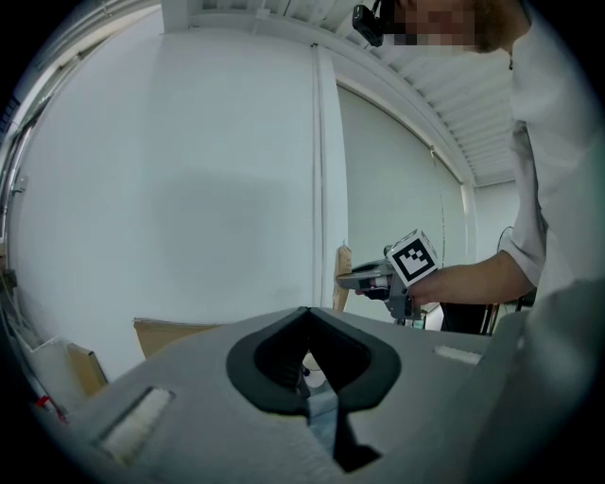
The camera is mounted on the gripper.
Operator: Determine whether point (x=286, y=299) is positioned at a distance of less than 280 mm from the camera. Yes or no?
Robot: no
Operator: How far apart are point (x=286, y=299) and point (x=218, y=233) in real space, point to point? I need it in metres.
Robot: 0.288 m
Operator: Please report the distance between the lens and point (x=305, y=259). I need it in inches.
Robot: 18.3 in
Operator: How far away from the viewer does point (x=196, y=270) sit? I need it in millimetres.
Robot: 337 mm
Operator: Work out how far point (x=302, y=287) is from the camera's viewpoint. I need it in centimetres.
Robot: 45.7 cm
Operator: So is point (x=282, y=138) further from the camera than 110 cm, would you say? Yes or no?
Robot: no
